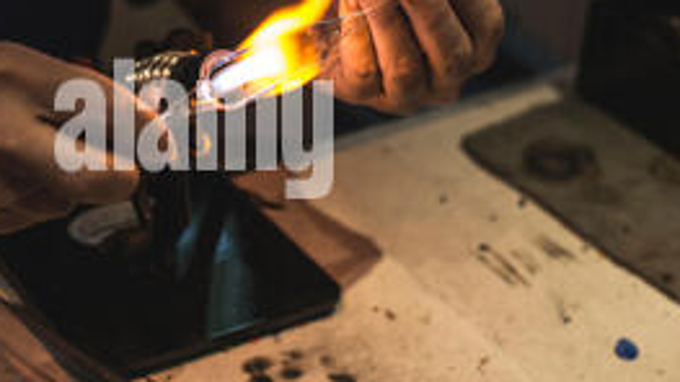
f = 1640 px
depth of the black torch base at x=166, y=277 898 millimeters or so.
